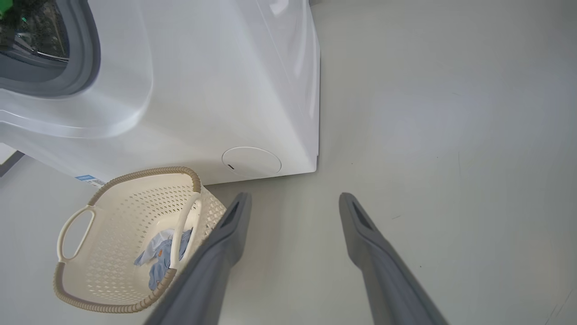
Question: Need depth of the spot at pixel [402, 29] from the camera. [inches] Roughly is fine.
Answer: 21 in.

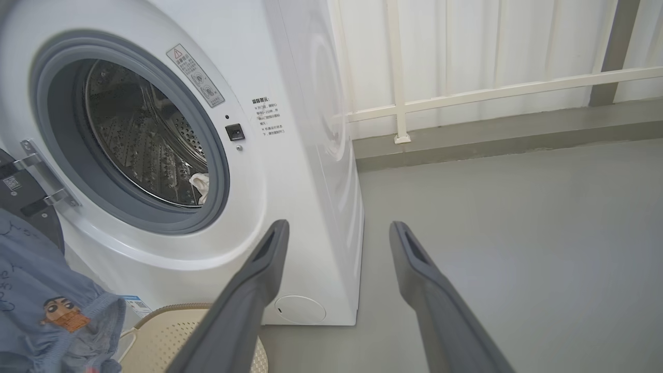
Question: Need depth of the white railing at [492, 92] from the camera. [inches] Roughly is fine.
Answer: 36 in.

